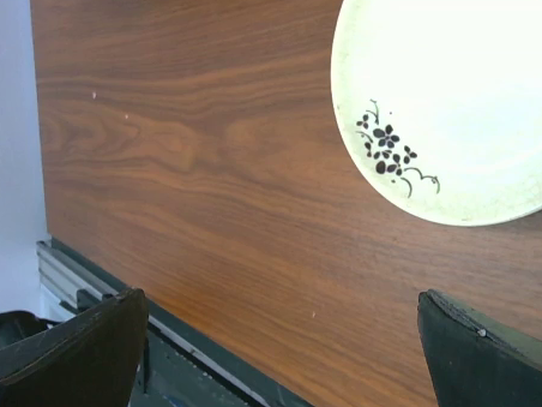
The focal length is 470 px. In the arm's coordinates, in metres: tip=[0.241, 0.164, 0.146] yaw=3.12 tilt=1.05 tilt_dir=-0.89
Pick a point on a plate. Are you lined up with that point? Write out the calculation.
Plate: pixel (486, 94)
Going straight down, the gripper lands at: (478, 247)
Gap right in the picture ≈ 0.006 m
Gap up in the picture ≈ 0.073 m
Picture right, in the arm's axes = (cos(yaw), sin(yaw)) = (cos(3.12), sin(3.12)) = (-1.000, 0.022)
Picture up, in the arm's axes = (-sin(yaw), cos(yaw)) = (-0.022, -1.000)
Move = gap right × picture right + gap up × picture up = 0.006 × (-1.000, 0.022) + 0.073 × (-0.022, -1.000) = (-0.008, -0.073) m
Target = tip + move = (0.241, 0.164) + (-0.008, -0.073) = (0.233, 0.091) m
Length of the move = √((-0.008)² + (-0.073)²) = 0.073 m
Lined up (within 0.02 m)? 0.073 ≥ 0.02, so no
